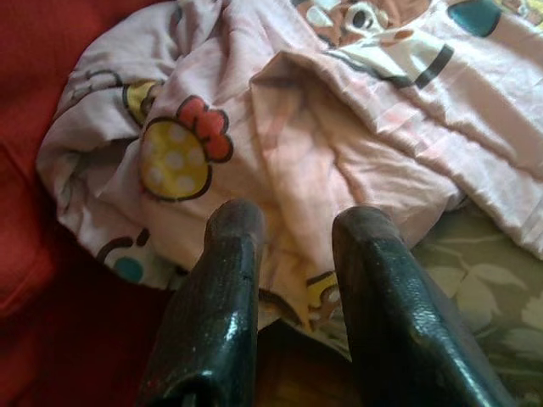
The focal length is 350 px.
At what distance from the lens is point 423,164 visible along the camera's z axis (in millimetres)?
244

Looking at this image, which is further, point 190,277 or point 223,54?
point 223,54

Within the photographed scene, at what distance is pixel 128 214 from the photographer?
288 millimetres

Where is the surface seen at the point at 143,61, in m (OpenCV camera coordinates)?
(-0.115, -0.128, 0.304)

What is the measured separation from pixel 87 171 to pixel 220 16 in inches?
7.60

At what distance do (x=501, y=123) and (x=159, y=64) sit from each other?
0.957ft

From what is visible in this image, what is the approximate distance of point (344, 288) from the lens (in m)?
0.090

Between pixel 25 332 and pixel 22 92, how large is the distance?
205mm

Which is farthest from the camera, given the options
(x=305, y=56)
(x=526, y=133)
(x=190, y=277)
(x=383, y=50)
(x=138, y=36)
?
(x=138, y=36)

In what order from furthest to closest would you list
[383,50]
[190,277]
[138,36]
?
[138,36] > [383,50] > [190,277]

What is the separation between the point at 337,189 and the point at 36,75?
9.71 inches

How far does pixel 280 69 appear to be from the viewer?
0.253 meters

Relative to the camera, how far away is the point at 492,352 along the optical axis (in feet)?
0.997

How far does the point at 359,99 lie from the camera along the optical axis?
0.244 metres

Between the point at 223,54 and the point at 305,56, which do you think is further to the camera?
the point at 223,54

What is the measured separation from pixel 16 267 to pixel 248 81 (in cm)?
23.8

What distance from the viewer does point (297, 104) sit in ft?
0.834

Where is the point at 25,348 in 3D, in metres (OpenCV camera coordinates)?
(-0.220, 0.129, 0.304)

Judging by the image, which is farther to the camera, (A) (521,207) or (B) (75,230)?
(B) (75,230)

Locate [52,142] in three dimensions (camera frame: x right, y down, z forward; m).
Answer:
(-0.186, -0.052, 0.287)

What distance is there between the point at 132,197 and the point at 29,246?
97mm

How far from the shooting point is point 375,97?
0.829 ft

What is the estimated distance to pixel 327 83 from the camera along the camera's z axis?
0.244m
